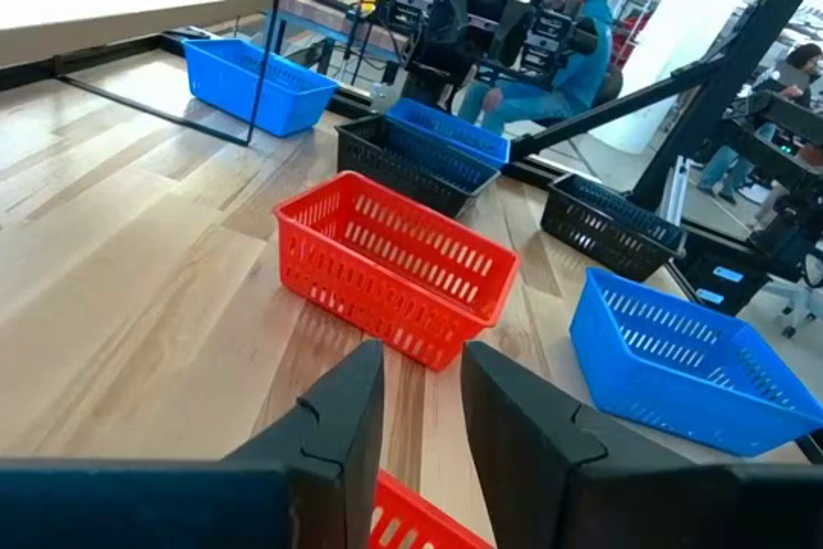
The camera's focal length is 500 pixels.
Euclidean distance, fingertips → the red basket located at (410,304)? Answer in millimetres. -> 195
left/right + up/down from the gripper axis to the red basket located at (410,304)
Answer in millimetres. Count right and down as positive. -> 4, 63
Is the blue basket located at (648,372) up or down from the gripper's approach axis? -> down
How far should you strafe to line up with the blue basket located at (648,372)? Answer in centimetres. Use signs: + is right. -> 15.8
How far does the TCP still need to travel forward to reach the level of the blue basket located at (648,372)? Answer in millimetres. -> 180
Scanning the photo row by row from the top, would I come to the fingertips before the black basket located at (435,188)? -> no
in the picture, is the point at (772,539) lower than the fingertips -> yes
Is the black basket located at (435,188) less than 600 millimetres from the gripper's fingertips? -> yes
